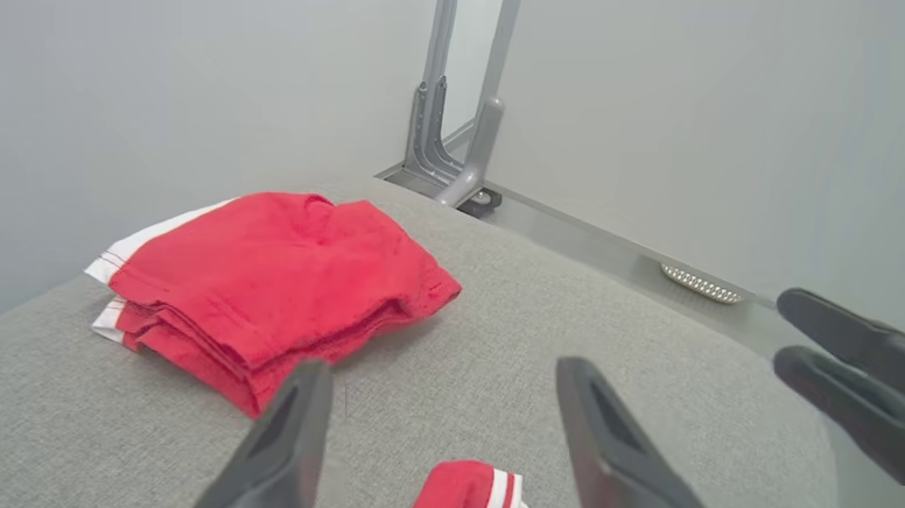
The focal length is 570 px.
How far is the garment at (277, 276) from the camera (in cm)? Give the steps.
Real size: about 15.6 cm
Edges: (151, 349), (384, 215)
Size in pixels = sqrt((384 - 151)^2 + (349 - 215)^2) = 269 px
Distance = focal length * real size / size in pixels = 570 * 15.6 / 269 = 33.1 cm
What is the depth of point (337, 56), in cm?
90.4
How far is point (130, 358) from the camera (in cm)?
31.9
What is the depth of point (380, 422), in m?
0.311
